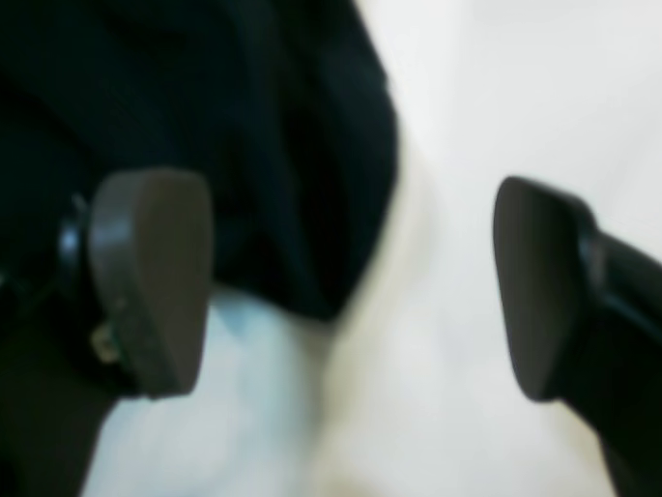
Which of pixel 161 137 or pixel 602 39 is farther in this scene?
pixel 602 39

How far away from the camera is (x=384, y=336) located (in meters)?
0.176

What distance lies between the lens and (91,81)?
123 millimetres

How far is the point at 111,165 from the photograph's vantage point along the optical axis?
127 millimetres

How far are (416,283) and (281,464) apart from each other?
2.90 inches

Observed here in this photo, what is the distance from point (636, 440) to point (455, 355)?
0.116m

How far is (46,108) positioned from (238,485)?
12.3 centimetres

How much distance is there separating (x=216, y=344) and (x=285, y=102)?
0.251 ft

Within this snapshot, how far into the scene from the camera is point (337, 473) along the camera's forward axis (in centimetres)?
17.9

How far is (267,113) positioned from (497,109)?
0.279 ft

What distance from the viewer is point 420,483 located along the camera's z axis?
18.8 cm

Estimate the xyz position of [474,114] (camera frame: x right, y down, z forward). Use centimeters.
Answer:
(4.7, -4.3, 17.1)

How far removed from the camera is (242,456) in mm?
170

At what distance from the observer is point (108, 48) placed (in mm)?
123

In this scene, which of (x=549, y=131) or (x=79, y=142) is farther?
(x=549, y=131)

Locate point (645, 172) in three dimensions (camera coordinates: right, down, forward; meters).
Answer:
(0.116, -0.028, 0.191)

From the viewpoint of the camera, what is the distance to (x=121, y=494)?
162 millimetres

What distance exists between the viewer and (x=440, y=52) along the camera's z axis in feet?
0.540

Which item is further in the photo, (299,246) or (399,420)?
(399,420)

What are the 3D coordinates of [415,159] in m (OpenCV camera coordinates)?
(0.027, -0.028, 0.168)

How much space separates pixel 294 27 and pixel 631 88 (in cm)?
12.7
